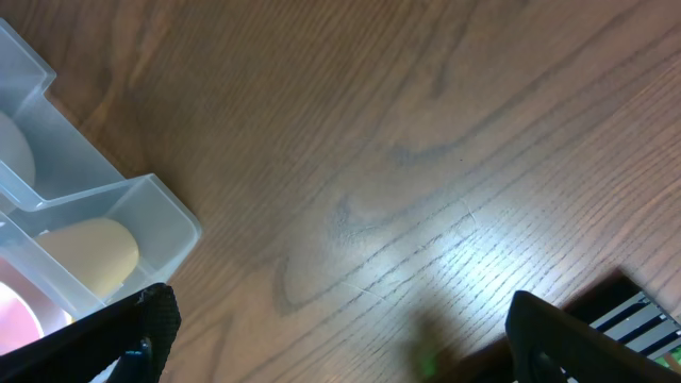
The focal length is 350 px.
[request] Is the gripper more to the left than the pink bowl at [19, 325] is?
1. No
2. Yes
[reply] 1
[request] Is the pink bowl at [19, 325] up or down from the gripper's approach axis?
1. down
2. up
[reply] 1
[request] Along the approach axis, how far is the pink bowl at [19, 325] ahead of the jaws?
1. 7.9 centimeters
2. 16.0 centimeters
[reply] 1
